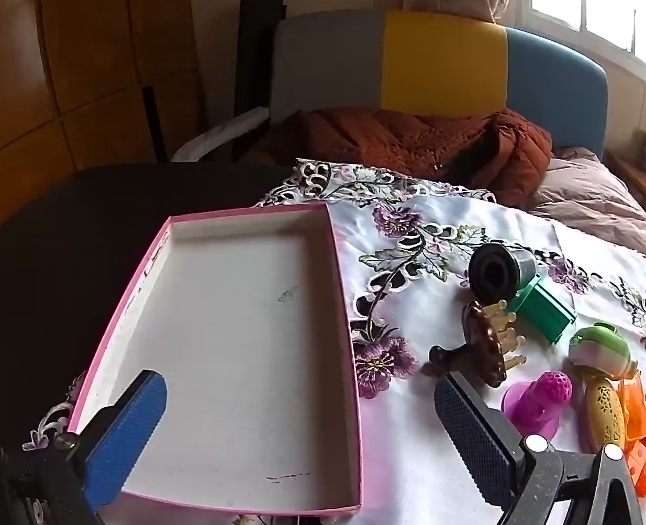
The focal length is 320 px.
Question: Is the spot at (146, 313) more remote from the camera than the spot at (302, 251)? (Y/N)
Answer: N

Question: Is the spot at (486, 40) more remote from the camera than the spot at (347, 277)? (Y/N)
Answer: Y

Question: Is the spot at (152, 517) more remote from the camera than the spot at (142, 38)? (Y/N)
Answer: N

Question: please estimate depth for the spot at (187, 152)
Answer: 71.8 cm

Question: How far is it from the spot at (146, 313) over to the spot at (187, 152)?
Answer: 58.0 cm

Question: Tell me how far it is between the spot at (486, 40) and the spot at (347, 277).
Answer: 90.9 cm

